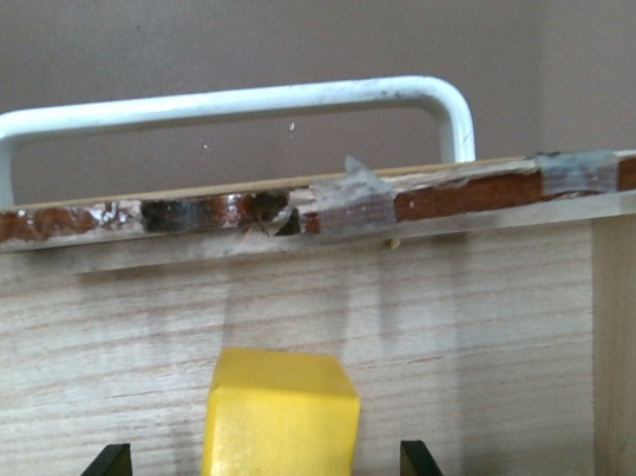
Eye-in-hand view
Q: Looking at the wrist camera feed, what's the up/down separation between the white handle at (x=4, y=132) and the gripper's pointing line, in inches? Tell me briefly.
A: Looks like 4.3 in up.
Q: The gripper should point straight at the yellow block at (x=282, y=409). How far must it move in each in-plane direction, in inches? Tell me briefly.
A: Shift it 0.2 in to the right and 0.9 in up.
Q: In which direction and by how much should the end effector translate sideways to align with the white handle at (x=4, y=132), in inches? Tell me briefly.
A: Looks like 3.2 in to the left.
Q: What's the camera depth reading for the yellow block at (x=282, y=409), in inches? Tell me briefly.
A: I'd estimate 5.6 in.
